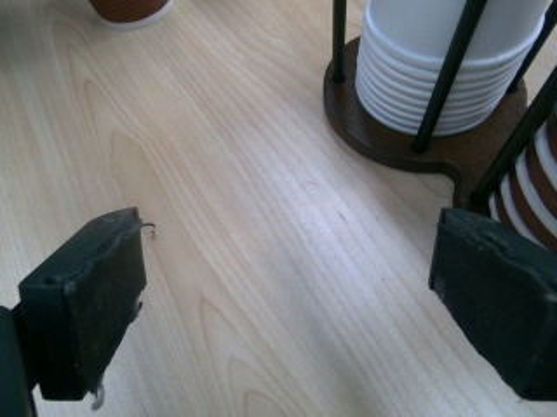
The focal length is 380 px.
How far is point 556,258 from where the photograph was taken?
0.069 metres

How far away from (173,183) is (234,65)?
98 mm

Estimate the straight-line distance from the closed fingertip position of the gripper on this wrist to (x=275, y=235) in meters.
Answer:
0.079

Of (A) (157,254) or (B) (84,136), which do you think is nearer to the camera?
(A) (157,254)

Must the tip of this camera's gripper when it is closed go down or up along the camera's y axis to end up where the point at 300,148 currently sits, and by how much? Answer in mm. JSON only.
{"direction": "up", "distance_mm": 41}

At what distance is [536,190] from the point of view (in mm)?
139

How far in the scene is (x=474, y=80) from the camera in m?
0.165

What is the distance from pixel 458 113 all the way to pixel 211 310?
149 millimetres

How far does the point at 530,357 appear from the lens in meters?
0.066

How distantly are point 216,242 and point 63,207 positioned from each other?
9.5 cm

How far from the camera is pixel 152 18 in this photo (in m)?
0.286

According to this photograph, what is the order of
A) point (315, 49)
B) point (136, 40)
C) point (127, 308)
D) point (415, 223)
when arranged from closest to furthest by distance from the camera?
point (127, 308), point (415, 223), point (315, 49), point (136, 40)

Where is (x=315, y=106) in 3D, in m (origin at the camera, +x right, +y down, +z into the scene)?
(0.022, -0.062, 0.231)

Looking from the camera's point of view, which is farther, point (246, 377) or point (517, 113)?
point (517, 113)

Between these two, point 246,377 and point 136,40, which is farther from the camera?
point 136,40

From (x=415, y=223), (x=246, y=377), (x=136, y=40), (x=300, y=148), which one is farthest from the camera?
(x=136, y=40)

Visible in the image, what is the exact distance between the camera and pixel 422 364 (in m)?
0.158

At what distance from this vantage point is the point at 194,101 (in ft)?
0.793

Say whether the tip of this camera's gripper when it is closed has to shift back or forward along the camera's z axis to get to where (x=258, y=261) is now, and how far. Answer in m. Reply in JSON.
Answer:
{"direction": "forward", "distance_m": 0.073}

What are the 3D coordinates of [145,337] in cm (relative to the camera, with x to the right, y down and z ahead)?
(-6.2, 6.0, 17.1)

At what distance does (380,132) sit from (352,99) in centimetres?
2.8

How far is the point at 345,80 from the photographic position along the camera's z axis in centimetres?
22.3

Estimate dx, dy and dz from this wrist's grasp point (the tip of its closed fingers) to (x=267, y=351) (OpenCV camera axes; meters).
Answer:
(-0.007, 0.056, 0.052)

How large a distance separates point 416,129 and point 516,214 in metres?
0.064

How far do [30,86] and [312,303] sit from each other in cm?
25.4

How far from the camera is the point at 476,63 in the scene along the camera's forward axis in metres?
0.158

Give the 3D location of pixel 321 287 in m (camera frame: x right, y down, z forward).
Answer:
(0.020, 0.037, 0.177)
